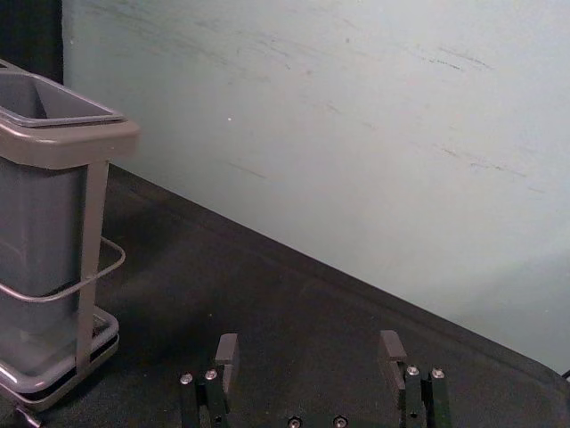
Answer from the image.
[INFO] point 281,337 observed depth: 0.310 meters.
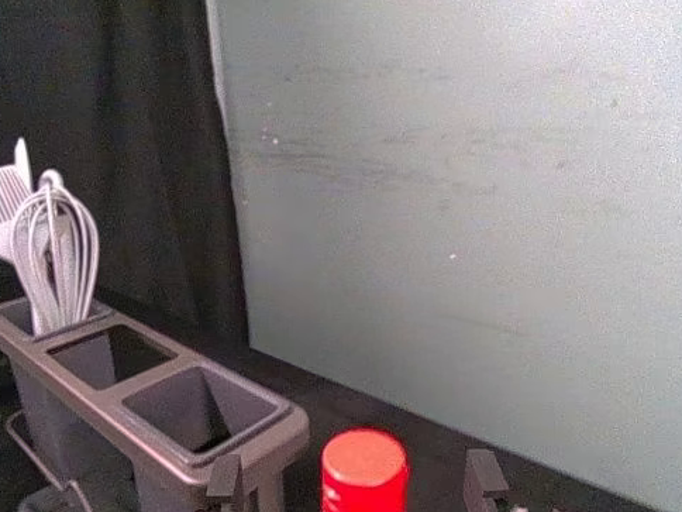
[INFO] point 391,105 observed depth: 0.774 meters.
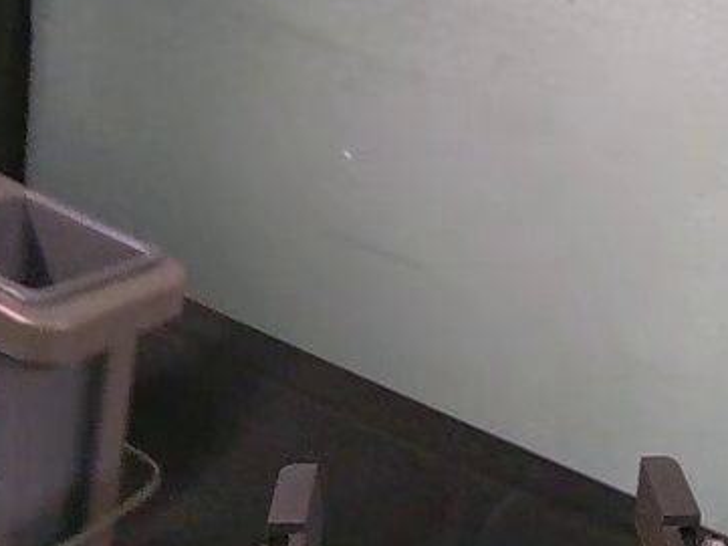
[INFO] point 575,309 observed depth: 0.771 meters.
